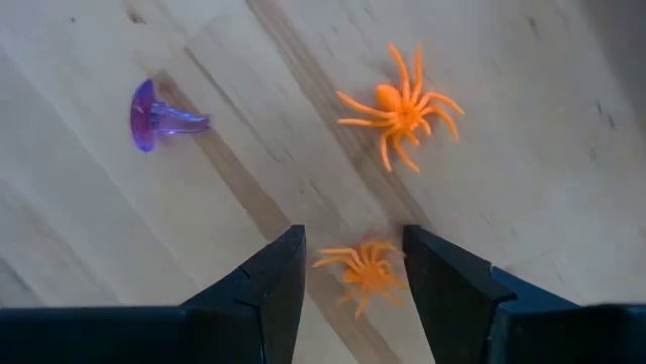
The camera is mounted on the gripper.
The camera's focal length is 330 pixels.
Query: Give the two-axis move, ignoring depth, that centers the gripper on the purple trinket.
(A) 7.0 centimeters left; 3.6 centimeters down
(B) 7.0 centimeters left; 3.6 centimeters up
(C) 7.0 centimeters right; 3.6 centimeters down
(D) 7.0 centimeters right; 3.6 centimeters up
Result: (B)
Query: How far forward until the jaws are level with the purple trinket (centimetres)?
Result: 1.8 centimeters.
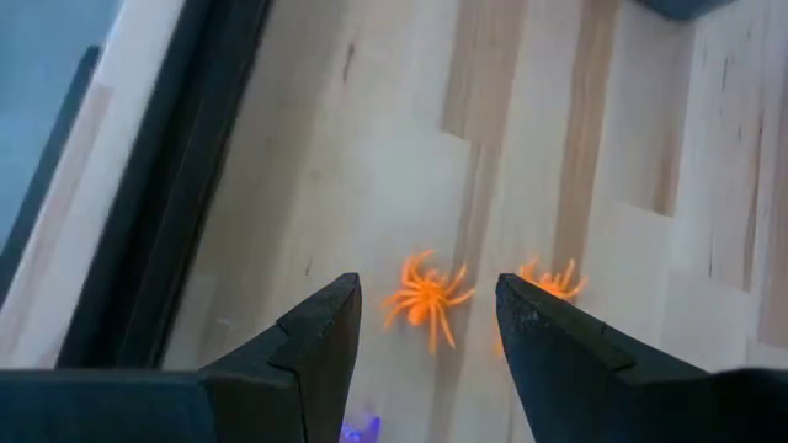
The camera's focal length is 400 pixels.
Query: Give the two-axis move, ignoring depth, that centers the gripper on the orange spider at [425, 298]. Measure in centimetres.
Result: 0.0 centimeters left; 1.7 centimeters down.
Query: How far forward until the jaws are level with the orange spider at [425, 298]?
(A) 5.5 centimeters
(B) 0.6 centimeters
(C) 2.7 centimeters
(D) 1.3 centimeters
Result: (C)
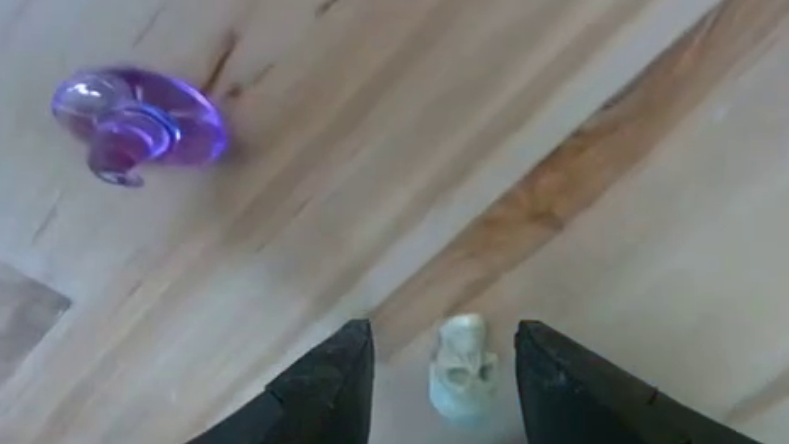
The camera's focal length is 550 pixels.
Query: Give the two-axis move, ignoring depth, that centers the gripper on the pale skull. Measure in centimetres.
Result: 0.3 centimeters right; 1.2 centimeters down.
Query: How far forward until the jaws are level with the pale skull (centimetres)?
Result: 1.1 centimeters.
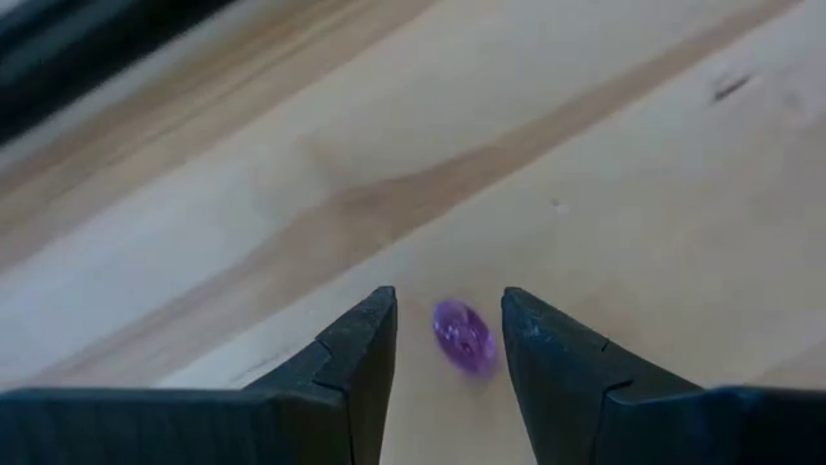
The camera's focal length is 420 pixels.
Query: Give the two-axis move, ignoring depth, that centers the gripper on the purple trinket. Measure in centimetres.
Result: 0.3 centimeters right; 1.5 centimeters down.
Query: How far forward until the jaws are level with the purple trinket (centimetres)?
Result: 0.9 centimeters.
